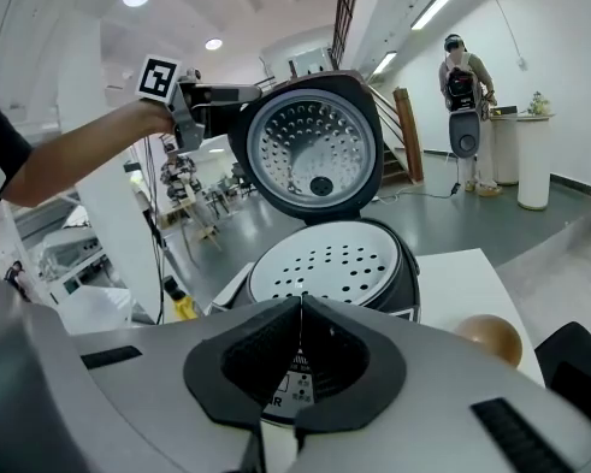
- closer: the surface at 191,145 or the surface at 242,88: the surface at 242,88
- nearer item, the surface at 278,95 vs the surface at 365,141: the surface at 278,95
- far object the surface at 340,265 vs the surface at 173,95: the surface at 340,265
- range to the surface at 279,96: 24.6 cm
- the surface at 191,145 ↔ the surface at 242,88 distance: 12.0 cm
